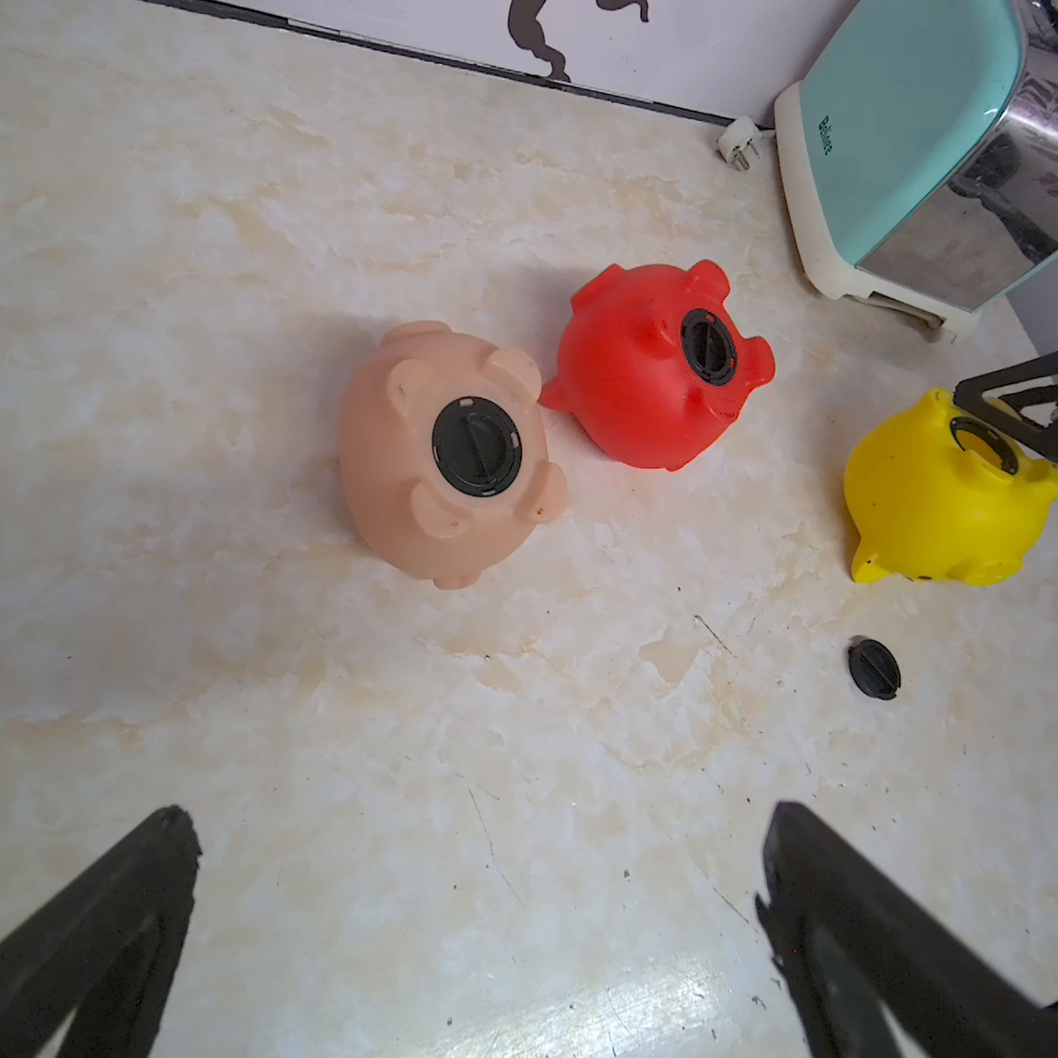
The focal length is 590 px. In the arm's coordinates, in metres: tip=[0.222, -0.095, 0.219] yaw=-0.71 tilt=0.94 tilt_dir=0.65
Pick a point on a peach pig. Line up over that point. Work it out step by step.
Peach pig: at (446, 458)
Going straight down, the gripper lands at: (352, 820)
Offset right in the image ≈ 0.020 m
Offset up in the image ≈ 0.135 m
Image right, in the arm's axes = (cos(yaw), sin(yaw)) = (cos(-0.71), sin(-0.71)) = (0.758, -0.652)
Image up, in the arm's axes = (-sin(yaw), cos(yaw)) = (0.652, 0.758)
Move = offset right × image right + offset up × image up = 0.020 × (0.758, -0.652) + 0.135 × (0.652, 0.758) = (0.103, 0.089) m
New position = tip + move = (0.222, -0.095) + (0.103, 0.089) = (0.325, -0.006) m
Distance to move = √(0.103² + 0.089²) = 0.136 m
Already lined up (within 0.02 m)? 0.136 ≥ 0.02, so no
